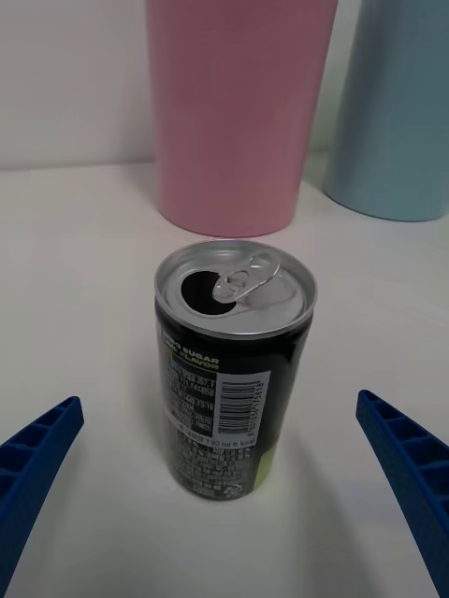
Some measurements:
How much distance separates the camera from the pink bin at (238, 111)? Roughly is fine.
approximately 0.29 metres
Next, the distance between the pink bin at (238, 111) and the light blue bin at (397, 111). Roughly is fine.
approximately 0.17 metres
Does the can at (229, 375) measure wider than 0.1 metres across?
no
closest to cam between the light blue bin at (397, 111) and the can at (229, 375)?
the can
